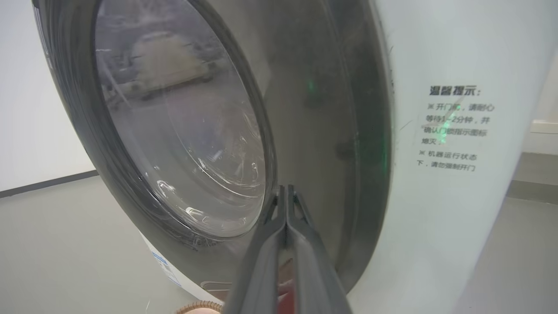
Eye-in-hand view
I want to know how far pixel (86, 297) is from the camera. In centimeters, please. It's 63.2 centimeters away.
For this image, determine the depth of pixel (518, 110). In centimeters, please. Close to 8.5 centimeters.
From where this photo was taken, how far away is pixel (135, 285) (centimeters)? It's roughly 65.2 centimeters from the lens.
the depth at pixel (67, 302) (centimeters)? About 62.1 centimeters.
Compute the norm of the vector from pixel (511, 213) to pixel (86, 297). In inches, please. approx 53.8 inches
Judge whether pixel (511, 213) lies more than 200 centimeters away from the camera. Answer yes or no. No
